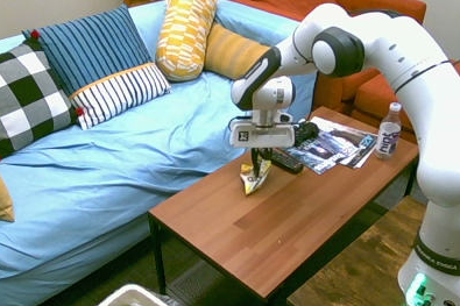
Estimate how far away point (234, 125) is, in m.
1.399
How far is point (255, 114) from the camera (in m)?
1.378
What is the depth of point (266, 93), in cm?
125.6
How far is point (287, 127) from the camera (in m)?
1.418
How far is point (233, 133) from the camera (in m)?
1.395
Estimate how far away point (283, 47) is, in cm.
111.0
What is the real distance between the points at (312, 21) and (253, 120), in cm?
42.8
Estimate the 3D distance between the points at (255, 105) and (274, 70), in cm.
15.6
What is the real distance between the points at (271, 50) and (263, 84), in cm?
9.3
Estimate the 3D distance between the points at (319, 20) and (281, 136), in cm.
48.5
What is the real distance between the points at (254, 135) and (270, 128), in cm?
5.5
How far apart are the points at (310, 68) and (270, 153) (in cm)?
39.7
